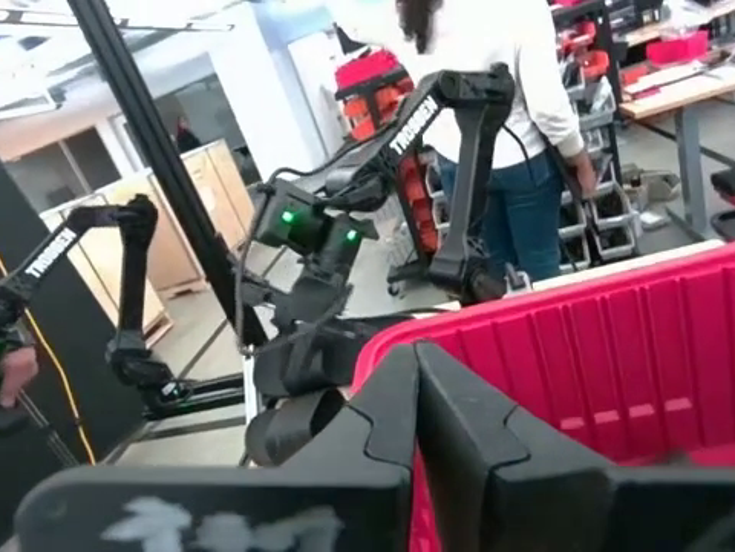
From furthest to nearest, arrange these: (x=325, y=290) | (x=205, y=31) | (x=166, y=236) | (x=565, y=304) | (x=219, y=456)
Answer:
(x=205, y=31), (x=166, y=236), (x=219, y=456), (x=325, y=290), (x=565, y=304)

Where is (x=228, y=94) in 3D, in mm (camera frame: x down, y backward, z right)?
(-1911, -5241, -1464)

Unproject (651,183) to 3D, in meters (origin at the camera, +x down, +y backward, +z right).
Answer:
(-0.569, -3.069, 1.748)

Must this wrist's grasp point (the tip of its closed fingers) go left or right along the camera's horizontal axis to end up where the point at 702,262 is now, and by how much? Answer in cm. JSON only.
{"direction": "right", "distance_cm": 26.8}

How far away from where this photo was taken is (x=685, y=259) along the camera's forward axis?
42.1 cm

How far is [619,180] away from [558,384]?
207.2cm

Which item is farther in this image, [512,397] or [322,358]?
[322,358]

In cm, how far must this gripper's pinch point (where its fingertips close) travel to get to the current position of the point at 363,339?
60.8

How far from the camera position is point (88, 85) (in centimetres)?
449.5

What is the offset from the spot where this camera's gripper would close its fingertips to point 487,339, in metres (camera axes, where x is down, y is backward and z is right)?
(0.040, -0.354, 0.102)

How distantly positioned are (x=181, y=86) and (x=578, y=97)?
4.349 metres

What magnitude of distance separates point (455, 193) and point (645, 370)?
0.347 m

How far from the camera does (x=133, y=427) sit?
2.646 meters

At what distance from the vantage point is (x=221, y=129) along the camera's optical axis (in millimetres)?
5355

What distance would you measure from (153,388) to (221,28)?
506.2cm

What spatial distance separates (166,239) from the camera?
3975mm

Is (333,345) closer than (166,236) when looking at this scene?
Yes

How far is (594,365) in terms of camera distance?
1.507 feet

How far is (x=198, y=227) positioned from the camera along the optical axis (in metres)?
0.730

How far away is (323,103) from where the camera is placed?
5.273 m

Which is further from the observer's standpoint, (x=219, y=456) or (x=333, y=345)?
(x=219, y=456)

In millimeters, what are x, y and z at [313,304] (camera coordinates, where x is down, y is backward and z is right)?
(34, -587, -64)

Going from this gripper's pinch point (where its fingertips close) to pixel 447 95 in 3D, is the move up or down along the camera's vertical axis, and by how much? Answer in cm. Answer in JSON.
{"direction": "up", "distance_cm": 25.7}

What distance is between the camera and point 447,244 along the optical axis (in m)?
0.704

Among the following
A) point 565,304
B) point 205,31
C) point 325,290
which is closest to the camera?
point 565,304

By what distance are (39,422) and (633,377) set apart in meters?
2.547

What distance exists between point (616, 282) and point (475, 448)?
0.418 meters
